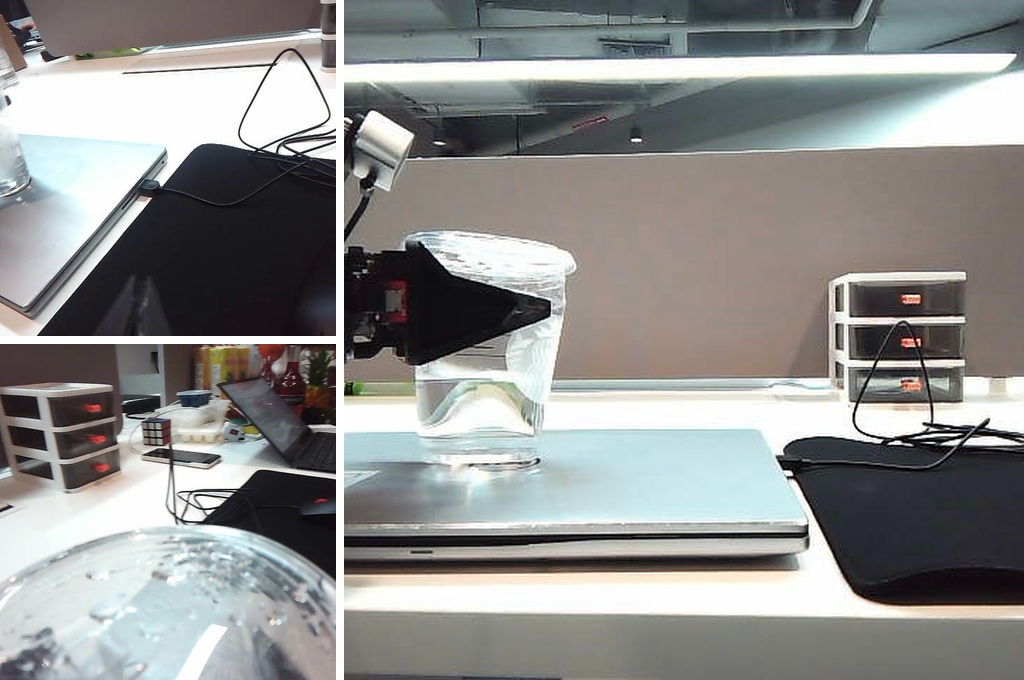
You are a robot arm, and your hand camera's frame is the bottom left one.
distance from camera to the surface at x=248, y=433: 88.1 centimeters
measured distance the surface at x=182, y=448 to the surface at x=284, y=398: 33.3 centimeters
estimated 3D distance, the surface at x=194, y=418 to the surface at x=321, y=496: 44.1 centimeters
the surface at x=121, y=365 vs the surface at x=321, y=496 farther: the surface at x=121, y=365
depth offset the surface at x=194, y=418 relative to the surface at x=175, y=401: -18.8 centimeters
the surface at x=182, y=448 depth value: 77.5 centimeters
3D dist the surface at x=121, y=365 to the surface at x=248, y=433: 55.8 centimeters
